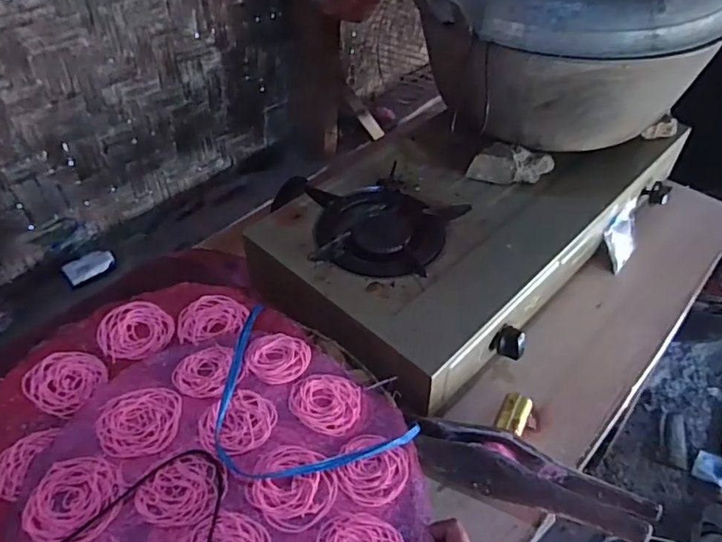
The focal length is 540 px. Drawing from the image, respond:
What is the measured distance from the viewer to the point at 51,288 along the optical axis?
925 mm

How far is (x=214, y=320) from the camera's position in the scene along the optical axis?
25.24 inches

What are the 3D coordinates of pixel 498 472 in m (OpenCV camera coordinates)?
(0.147, 0.216, 0.567)

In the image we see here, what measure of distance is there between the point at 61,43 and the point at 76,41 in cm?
2.3

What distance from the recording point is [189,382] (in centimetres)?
57.4

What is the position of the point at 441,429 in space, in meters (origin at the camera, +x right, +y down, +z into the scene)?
(0.095, 0.187, 0.624)

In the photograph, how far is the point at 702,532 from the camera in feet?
4.569

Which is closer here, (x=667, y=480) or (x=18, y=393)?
(x=18, y=393)

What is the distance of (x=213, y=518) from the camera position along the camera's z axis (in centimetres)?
47.3

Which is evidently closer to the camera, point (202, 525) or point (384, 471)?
point (202, 525)

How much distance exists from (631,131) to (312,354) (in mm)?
625

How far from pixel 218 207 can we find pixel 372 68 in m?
0.546

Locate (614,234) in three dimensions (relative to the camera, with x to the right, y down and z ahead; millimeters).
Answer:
(394, -56, 839)

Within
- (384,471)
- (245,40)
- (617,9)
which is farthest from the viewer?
(245,40)

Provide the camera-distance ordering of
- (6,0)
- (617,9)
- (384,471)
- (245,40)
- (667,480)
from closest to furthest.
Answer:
(384,471) → (617,9) → (6,0) → (245,40) → (667,480)

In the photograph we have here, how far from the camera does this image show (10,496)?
0.479 m

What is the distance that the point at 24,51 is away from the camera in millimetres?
768

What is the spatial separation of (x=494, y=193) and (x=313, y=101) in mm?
542

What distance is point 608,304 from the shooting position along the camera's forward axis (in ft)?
2.691

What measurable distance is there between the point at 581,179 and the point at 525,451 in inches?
17.95

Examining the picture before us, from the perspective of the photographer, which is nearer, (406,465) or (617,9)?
(406,465)

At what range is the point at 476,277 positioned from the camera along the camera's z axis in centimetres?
70.2

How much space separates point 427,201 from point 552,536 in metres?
1.092
